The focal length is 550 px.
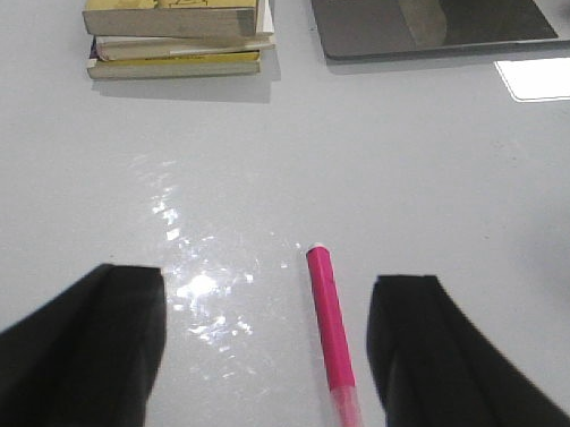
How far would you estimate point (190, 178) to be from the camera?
425 millimetres

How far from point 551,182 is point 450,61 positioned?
0.152 meters

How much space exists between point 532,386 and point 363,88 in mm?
428

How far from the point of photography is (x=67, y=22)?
54.4 cm

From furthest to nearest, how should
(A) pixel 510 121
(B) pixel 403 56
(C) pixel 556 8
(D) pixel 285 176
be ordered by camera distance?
(C) pixel 556 8
(B) pixel 403 56
(A) pixel 510 121
(D) pixel 285 176

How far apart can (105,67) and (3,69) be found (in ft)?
0.333

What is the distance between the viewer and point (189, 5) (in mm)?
448

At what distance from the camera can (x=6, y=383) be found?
0.072m

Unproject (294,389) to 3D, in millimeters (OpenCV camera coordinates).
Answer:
(5, 102, 331)

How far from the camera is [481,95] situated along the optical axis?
0.484 metres

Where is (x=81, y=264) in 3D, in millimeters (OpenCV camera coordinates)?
(-139, 34, 379)

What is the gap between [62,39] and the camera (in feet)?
1.726

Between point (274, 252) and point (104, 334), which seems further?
point (274, 252)

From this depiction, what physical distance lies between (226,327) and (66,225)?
14.2cm

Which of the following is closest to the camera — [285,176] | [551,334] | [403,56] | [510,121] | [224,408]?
[224,408]

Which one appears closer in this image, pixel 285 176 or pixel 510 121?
pixel 285 176

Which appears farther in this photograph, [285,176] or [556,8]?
[556,8]

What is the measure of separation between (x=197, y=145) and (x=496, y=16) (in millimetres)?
322

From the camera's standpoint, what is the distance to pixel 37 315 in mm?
90

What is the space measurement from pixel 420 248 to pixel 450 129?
0.124 m

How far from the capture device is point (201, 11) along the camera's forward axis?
0.449 metres

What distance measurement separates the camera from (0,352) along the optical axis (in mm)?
79

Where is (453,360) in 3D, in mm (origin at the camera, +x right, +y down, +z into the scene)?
(26, 23, 89)
